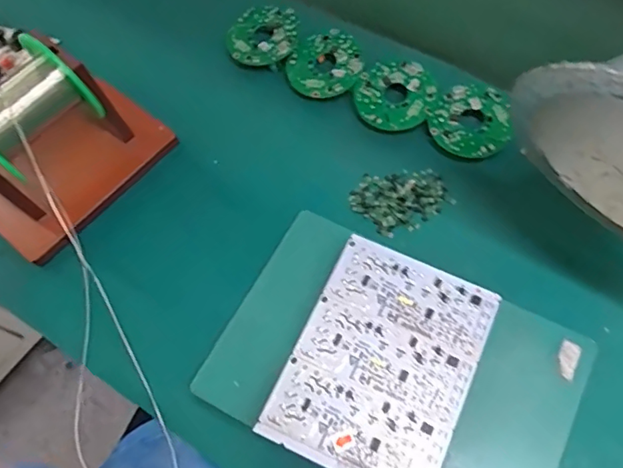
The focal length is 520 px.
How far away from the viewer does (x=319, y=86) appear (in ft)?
1.393

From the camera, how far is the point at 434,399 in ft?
0.989

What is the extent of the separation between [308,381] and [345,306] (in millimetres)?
51

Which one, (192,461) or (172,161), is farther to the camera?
(192,461)

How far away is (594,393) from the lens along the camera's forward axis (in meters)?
0.312

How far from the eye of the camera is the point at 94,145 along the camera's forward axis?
408mm

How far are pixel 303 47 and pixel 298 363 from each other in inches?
10.37

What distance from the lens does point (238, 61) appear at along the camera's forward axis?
1.475 feet

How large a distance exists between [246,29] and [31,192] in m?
0.214

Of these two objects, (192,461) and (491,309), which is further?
(192,461)

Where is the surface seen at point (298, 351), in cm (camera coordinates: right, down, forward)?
(-0.7, 7.1, 31.8)

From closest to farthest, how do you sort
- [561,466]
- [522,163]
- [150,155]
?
[561,466]
[522,163]
[150,155]

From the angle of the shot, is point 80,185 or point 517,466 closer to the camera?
point 517,466

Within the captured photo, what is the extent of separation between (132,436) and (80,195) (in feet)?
0.951

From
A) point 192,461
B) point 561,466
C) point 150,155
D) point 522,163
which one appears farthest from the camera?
point 192,461

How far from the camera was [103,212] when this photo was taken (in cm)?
41.3

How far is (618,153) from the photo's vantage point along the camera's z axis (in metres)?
0.304

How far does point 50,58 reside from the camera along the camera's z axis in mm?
361

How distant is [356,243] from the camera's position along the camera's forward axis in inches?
13.50

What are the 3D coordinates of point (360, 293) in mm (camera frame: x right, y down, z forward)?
(32, 38, 331)

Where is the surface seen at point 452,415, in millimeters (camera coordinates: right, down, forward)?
(83, 106, 297)

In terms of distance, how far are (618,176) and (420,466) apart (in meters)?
0.213

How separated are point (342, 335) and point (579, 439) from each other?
0.157 meters
